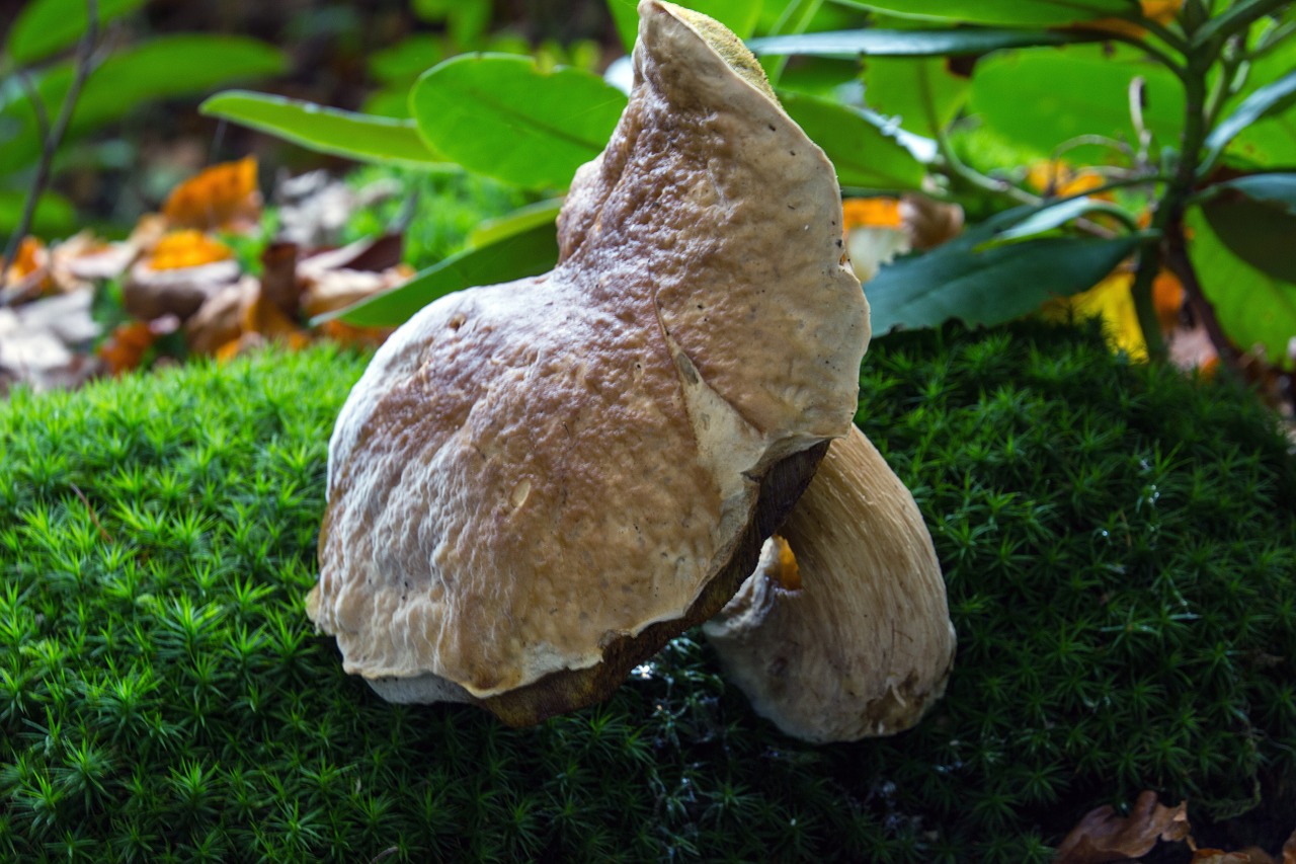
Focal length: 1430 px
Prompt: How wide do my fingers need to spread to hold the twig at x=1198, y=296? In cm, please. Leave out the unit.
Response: 0.5

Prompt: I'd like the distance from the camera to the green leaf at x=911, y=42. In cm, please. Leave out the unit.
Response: 40.2

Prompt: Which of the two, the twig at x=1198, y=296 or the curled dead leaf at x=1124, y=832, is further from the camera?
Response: twig

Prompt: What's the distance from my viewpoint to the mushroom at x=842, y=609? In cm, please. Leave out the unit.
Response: 32.7

